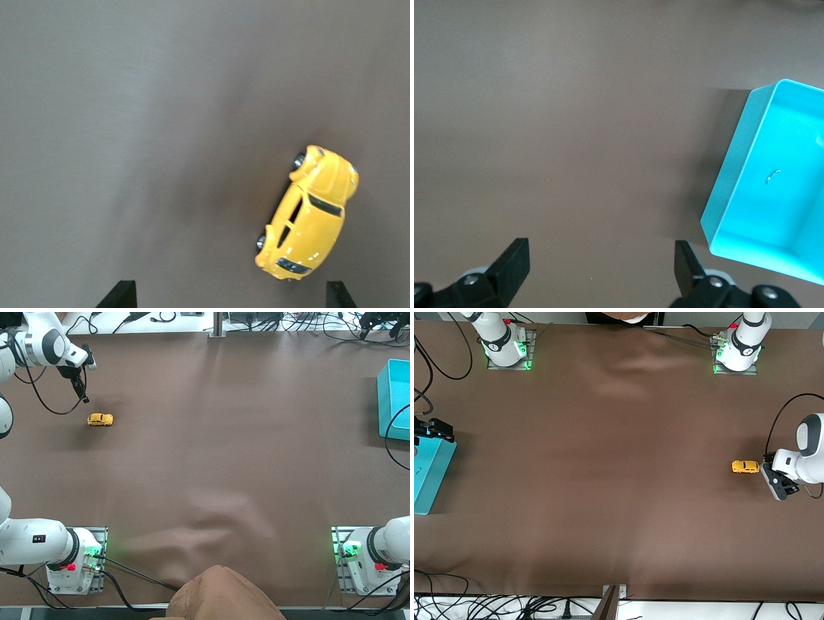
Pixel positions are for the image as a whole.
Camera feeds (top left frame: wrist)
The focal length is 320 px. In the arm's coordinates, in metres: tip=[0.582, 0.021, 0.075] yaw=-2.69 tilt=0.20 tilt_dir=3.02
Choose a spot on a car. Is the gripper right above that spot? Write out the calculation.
Car: at (309, 215)
Where the gripper would land: (220, 225)
Offset right in the picture ~ 0.060 m
Offset up in the picture ~ 0.014 m
Picture right, in the arm's axes = (cos(yaw), sin(yaw)) = (cos(-2.69), sin(-2.69)) = (-0.900, -0.436)
Picture up, in the arm's axes = (-sin(yaw), cos(yaw)) = (0.436, -0.900)
Move = offset right * picture right + offset up * picture up = 0.060 * (-0.900, -0.436) + 0.014 * (0.436, -0.900) = (-0.048, -0.039) m
Goal = tip + move = (0.582, 0.021) + (-0.048, -0.039) = (0.534, -0.018) m
Length of the move = sqrt((-0.048)**2 + (-0.039)**2) = 0.062 m
Lined up (within 0.02 m)? 0.062 >= 0.02, so no
